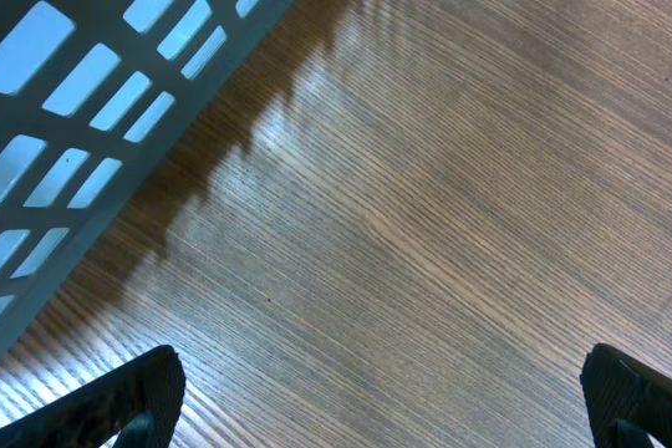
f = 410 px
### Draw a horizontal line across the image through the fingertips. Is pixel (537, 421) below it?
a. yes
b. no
a. yes

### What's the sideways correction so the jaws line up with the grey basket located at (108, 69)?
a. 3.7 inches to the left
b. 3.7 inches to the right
a. 3.7 inches to the left

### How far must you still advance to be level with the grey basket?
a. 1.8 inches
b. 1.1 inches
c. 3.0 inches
c. 3.0 inches

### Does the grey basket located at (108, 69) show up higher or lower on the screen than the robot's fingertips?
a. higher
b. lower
a. higher

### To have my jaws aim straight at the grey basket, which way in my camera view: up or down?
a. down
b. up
b. up

